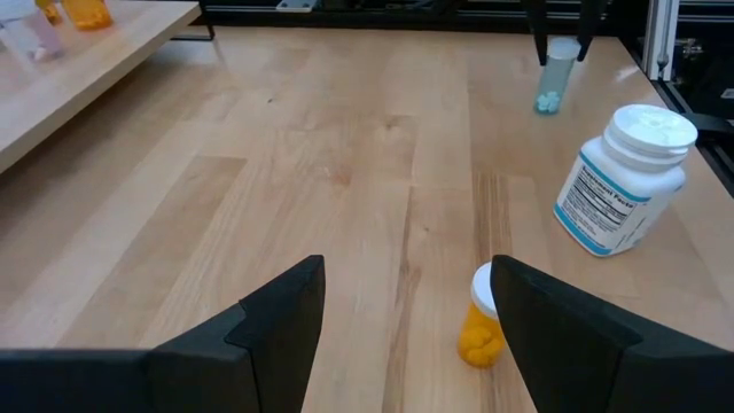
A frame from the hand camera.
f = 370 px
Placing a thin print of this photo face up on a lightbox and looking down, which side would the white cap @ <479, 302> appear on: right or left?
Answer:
Right
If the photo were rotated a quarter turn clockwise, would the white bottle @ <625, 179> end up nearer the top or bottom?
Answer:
Bottom
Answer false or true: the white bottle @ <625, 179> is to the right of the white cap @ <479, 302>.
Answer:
True
